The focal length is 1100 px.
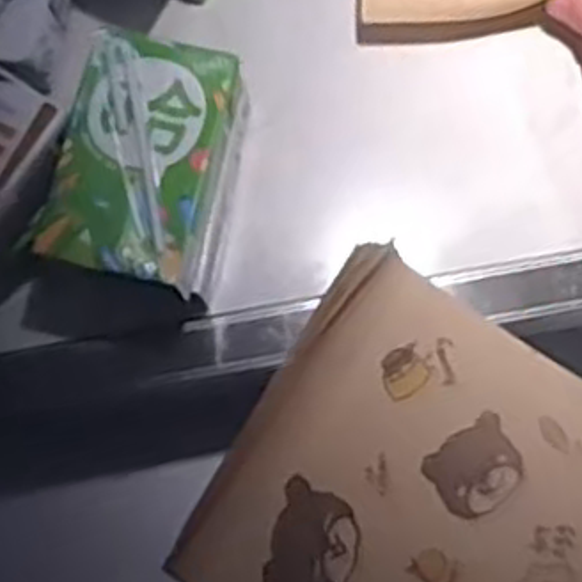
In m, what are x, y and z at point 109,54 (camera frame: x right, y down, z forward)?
(-0.080, -0.104, 0.479)

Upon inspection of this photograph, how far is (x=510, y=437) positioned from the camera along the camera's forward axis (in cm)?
40.4

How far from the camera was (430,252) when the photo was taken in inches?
22.06

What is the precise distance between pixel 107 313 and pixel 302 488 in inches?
8.84

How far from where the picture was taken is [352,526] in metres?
0.386

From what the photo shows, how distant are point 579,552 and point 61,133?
0.889ft

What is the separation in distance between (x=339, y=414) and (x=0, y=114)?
0.205 meters

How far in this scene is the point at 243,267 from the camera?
1.788 feet

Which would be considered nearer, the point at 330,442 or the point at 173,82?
the point at 330,442

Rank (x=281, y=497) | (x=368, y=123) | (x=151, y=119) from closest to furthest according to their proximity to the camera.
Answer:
(x=281, y=497)
(x=151, y=119)
(x=368, y=123)

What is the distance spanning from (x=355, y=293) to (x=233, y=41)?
214 mm

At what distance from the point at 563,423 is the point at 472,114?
213mm

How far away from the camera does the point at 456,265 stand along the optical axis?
1.836 ft

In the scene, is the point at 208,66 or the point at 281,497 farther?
the point at 208,66

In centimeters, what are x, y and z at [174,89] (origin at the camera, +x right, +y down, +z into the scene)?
(-5.1, -8.8, 47.6)

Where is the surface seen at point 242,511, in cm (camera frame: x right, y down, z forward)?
(-1.6, 7.3, 37.2)

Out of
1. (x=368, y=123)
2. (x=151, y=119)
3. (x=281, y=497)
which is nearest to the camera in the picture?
(x=281, y=497)

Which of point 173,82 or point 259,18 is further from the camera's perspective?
point 259,18

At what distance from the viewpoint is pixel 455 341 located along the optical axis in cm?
41.0

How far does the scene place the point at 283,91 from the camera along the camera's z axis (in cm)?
55.5

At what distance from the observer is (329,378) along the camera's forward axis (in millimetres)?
396

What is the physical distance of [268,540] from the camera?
1.224ft

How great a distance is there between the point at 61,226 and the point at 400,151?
18.9 cm
